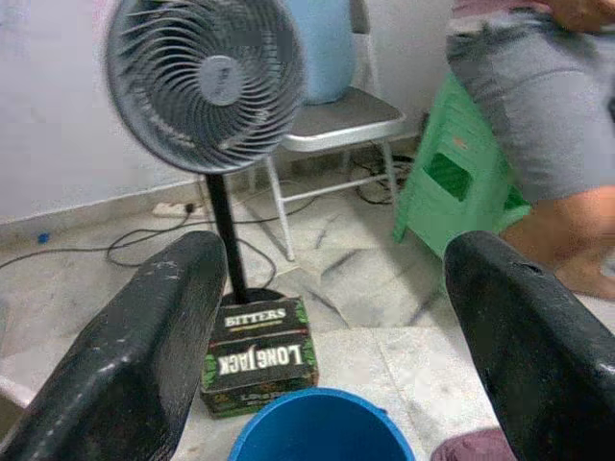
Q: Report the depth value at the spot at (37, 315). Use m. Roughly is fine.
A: It's about 0.99 m away.
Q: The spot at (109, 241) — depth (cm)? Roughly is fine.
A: About 121 cm from the camera.
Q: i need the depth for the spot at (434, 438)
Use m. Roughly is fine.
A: 0.79 m, roughly.
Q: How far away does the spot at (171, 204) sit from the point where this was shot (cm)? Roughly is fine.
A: About 134 cm from the camera.
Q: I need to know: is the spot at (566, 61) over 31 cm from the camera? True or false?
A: true
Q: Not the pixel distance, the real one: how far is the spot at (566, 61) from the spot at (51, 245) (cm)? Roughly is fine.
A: My estimate is 138 cm.
